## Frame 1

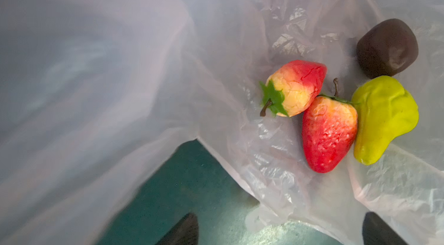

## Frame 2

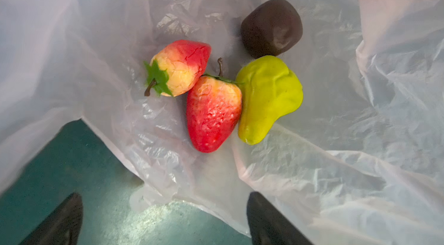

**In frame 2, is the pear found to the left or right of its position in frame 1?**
left

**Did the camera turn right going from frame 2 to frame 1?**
no

